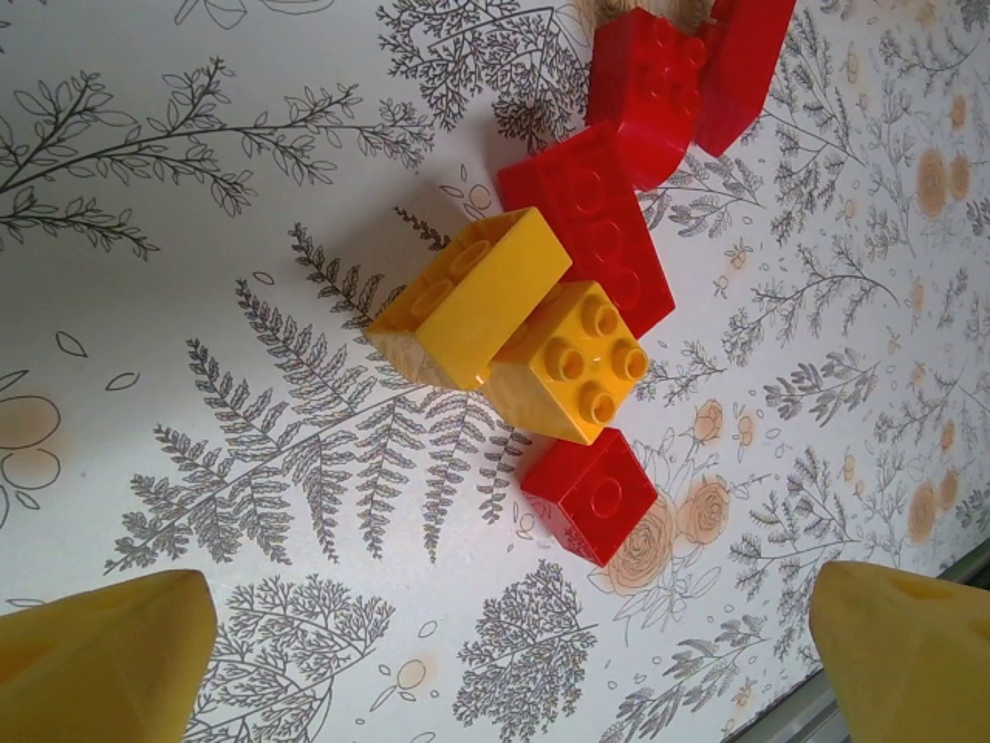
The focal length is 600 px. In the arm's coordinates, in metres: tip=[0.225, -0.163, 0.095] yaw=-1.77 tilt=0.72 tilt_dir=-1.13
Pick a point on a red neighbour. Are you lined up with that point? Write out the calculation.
Red neighbour: pixel (596, 225)
Where the gripper would land if it went straight down: (332, 490)
Offset right in the picture ≈ 0.073 m
Offset up in the picture ≈ 0.073 m
Picture right, in the arm's axes = (cos(yaw), sin(yaw)) = (cos(-1.77), sin(-1.77)) = (-0.198, -0.980)
Picture up, in the arm's axes = (-sin(yaw), cos(yaw)) = (0.980, -0.198)
Move = offset right × picture right + offset up × picture up = 0.073 × (-0.198, -0.980) + 0.073 × (0.980, -0.198) = (0.057, -0.086) m
Goal = tip + move = (0.225, -0.163) + (0.057, -0.086) = (0.282, -0.249) m
Distance to move = √(0.057² + (-0.086)²) = 0.103 m
Lined up (within 0.02 m)? 0.103 ≥ 0.02, so no
